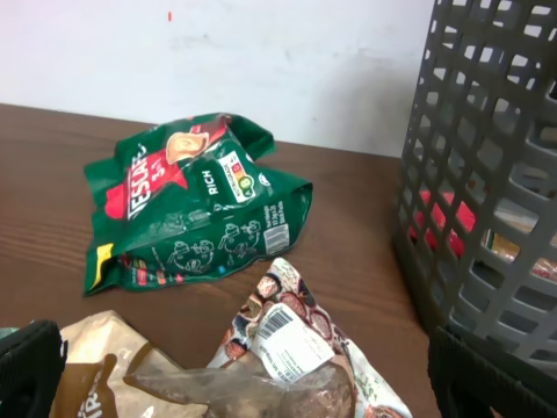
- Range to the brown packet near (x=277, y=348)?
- 23.1 cm
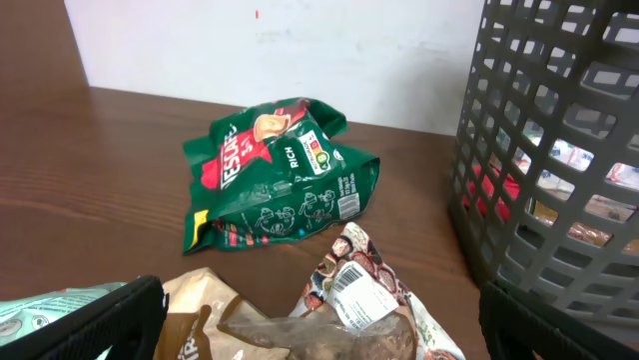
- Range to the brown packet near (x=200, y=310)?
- 22.2 cm
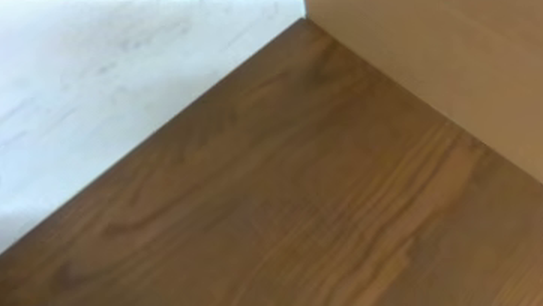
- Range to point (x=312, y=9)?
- 69.0 cm
